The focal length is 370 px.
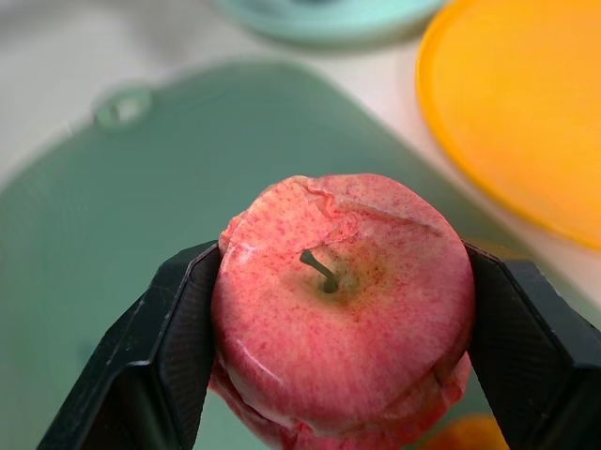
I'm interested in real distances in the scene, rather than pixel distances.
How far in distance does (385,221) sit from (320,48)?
0.602 ft

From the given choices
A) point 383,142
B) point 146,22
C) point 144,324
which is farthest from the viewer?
point 146,22

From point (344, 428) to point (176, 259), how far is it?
0.154ft

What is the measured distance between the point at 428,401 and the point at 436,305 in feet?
0.061

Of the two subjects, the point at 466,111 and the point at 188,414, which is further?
the point at 466,111

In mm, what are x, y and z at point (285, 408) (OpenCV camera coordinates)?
(-2, 33, 67)

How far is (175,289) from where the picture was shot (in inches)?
2.69

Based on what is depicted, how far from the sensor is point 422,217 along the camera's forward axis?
0.087 m

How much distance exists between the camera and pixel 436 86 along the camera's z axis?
0.205m

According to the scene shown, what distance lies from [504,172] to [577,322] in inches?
5.40

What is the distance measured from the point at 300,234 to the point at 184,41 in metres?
0.224

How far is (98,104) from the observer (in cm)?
23.3

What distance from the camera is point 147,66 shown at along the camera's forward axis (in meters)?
0.246

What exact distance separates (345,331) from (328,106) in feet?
0.548

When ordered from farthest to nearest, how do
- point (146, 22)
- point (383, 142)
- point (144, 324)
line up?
point (146, 22), point (383, 142), point (144, 324)

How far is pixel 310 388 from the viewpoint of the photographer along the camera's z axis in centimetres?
6.6

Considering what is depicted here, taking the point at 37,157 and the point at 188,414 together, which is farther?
the point at 37,157

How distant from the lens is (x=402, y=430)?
71mm

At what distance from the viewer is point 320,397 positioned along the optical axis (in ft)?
0.215

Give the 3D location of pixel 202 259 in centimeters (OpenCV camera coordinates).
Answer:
(-2.0, 0.8, 8.0)

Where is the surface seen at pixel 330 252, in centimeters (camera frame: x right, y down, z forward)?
(0.8, 0.7, 8.8)

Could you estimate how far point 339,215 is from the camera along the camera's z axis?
9.0 cm

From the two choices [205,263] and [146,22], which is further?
[146,22]
